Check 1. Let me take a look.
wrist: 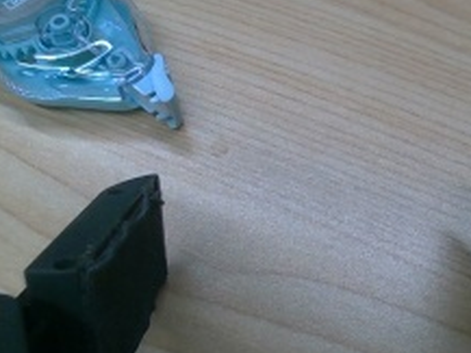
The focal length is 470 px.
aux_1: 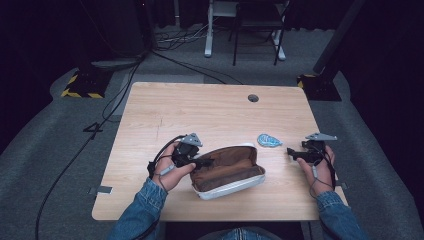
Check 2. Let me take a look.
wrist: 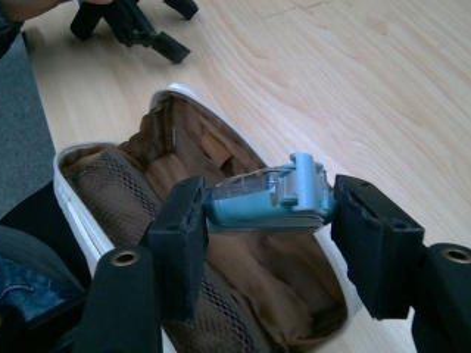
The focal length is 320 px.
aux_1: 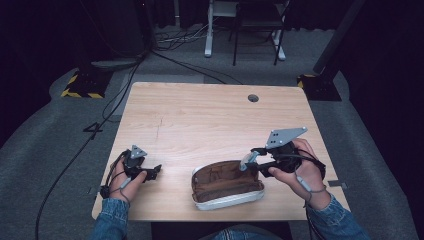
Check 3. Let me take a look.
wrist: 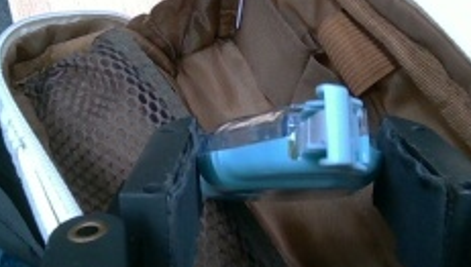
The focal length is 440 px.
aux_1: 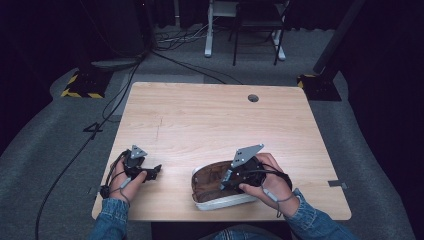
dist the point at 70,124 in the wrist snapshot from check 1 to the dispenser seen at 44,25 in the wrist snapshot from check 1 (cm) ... 2.8
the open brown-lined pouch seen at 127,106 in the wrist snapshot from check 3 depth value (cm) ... 15.2
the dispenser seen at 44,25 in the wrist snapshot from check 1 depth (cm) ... 13.1
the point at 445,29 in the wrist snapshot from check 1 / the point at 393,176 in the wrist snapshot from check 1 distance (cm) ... 5.6
